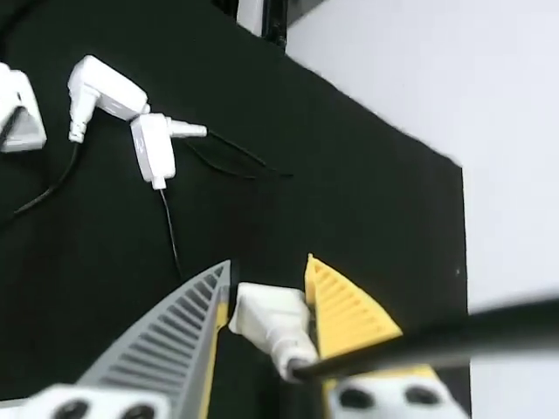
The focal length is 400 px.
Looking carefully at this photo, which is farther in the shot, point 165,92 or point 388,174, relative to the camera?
point 388,174

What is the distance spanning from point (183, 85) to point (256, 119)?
0.275 feet

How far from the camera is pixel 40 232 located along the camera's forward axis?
10.91 inches

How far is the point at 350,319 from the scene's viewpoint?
0.099 meters

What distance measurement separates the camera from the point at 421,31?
0.869 metres

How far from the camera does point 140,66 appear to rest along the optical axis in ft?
1.125

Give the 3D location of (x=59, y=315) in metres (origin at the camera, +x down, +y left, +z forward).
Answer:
(0.077, 0.146, 0.276)

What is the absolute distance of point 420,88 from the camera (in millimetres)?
840

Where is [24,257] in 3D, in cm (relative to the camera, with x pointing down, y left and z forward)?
(3.5, 16.6, 26.9)

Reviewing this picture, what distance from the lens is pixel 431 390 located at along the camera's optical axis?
0.077 meters

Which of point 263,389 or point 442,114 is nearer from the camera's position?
point 263,389

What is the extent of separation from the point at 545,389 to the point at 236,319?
2.130 feet

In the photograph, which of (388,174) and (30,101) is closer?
(30,101)

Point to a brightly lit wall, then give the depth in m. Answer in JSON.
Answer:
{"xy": [438, 71], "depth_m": 0.817}

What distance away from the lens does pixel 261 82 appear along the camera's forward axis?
42.8cm

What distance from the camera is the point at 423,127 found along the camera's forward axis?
814 mm

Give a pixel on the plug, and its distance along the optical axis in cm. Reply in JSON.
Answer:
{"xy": [266, 310], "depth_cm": 10.9}

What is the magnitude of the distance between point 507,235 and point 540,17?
1.256ft

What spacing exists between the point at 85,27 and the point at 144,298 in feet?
0.726
